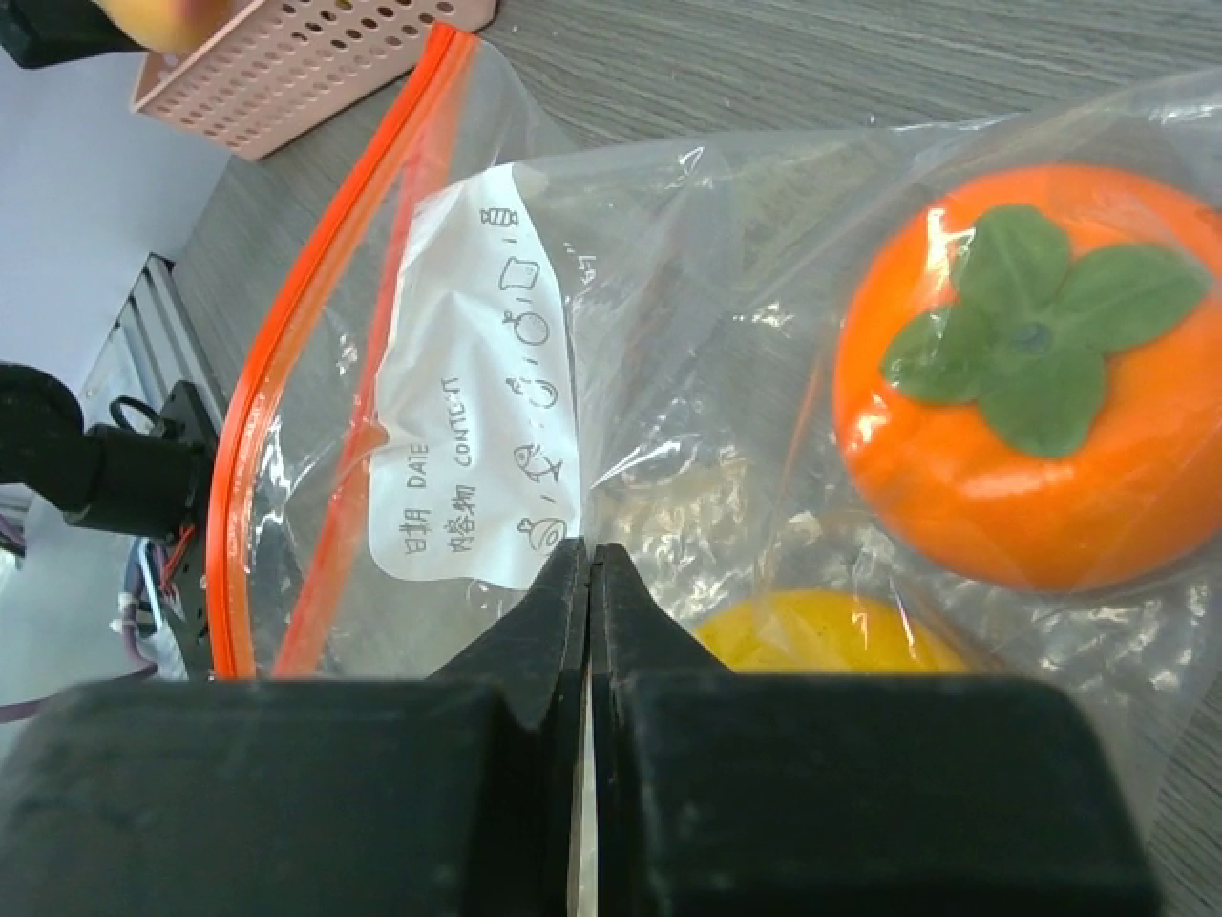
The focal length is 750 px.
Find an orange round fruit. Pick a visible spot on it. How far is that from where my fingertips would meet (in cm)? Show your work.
Where the fingertips would meet: at (589, 557), depth ≈ 14.9 cm
Orange round fruit: at (1093, 516), depth ≈ 15.1 cm
Forward = object depth - fingertip depth = 15.1 - 14.9 = 0.2 cm
Right of the fingertips ≈ 10.2 cm
Down from the fingertips ≈ -0.8 cm
Total distance = √(forward² + right² + down²) = √(0.2² + 10.2² + (-0.8)²) = 10.2 cm
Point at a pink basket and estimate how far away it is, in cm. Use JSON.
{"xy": [291, 62], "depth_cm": 43.5}
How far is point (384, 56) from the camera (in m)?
0.426
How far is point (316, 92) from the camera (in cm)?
46.4
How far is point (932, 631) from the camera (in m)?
0.180
